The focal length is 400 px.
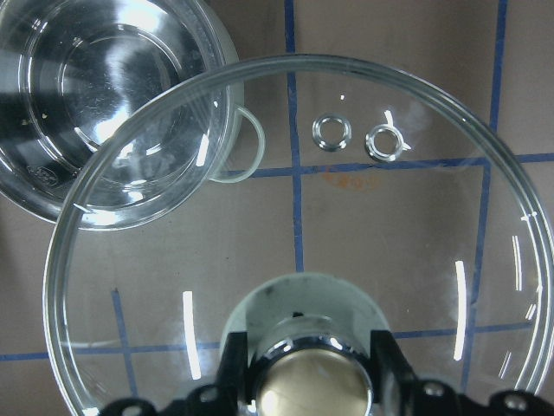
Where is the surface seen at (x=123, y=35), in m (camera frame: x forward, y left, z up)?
(0.411, 0.164, 0.175)

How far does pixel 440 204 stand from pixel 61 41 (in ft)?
1.525

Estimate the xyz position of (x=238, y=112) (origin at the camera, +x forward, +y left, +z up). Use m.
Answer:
(0.352, 0.039, 0.082)

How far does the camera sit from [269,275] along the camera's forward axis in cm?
52.6

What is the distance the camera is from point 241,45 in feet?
1.478

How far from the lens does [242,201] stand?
500mm

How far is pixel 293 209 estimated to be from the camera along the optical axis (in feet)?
1.651

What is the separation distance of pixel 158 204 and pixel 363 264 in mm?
283

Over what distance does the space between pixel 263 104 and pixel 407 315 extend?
34.0cm

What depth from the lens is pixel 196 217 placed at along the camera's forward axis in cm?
50.4

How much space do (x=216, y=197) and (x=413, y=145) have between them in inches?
9.76

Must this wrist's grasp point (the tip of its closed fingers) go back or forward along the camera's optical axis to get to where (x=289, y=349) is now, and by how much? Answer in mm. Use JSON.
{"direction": "back", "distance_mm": 27}

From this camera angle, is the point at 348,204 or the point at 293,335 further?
the point at 348,204

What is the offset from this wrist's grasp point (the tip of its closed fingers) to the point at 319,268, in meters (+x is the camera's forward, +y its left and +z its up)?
(0.366, -0.038, -0.023)

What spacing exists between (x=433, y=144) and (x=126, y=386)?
479 mm

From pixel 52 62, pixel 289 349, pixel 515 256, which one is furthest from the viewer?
pixel 515 256

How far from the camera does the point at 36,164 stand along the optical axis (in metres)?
0.389

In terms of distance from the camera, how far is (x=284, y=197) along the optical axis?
49.9 centimetres

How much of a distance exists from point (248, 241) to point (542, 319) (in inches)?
14.25

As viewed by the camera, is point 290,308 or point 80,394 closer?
point 290,308

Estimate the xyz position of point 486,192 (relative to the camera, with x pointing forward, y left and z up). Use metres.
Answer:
(0.502, -0.256, 0.016)

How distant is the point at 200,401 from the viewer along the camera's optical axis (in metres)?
0.106

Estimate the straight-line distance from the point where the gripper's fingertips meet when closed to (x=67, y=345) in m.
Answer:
0.112

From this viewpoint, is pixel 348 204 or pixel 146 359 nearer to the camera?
pixel 348 204

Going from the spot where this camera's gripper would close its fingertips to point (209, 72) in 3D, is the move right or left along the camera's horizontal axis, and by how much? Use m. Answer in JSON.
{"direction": "left", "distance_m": 0.043}

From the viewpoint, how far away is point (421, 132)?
475mm

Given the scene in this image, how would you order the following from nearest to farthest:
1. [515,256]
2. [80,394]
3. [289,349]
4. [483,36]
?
1. [289,349]
2. [80,394]
3. [483,36]
4. [515,256]
